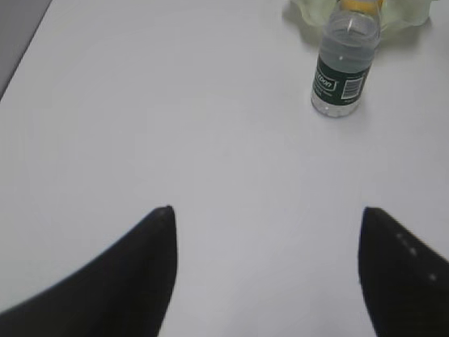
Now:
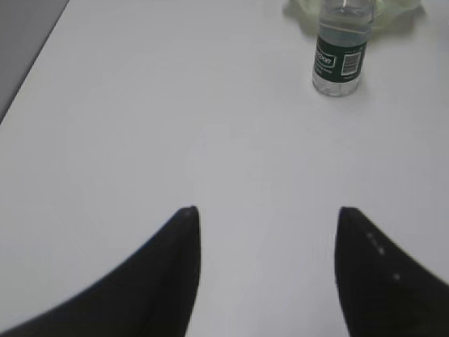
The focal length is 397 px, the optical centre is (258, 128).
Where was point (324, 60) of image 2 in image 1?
[325, 83]
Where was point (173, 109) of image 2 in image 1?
[164, 126]
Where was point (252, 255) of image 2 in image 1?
[241, 296]
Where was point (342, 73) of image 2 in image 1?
[342, 97]
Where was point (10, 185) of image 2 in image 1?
out of view
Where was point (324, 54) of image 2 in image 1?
[325, 77]
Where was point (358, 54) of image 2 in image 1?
[360, 79]
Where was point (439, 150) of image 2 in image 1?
[438, 183]
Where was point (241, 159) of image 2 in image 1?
[234, 186]
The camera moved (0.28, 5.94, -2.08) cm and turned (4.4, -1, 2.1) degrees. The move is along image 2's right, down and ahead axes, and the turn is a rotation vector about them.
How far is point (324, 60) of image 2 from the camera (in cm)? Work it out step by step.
Match in image 1: (325, 83)
Lens distortion: small
With the camera's turn undone = (325, 83) rotated by (-4.4, 1, -2.1) degrees = (331, 111)
Parallax in y = 111 - 60 = 51 px
Pixels from centre = 111 - 128 = -17 px
Depth = (focal length * move down - pixels from centre * move ahead) / parallax = (397 * 5.94 - (-17) * (-2.08)) / 51 = (2358.18 - 35.36) / 51 = 2322.82 / 51 = 45.5 cm
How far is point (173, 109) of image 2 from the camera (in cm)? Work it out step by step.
Match in image 1: (164, 126)
Lens distortion: small
With the camera's turn undone = (164, 126) rotated by (-4.4, 1, -2.1) degrees = (172, 160)
Parallax in y = 160 - 109 = 51 px
Pixels from centre = 160 - 128 = 32 px
Depth = (focal length * move down - pixels from centre * move ahead) / parallax = (397 * 5.94 - 32 * (-2.08)) / 51 = (2358.18 - (-66.56)) / 51 = 2424.74 / 51 = 47.5 cm
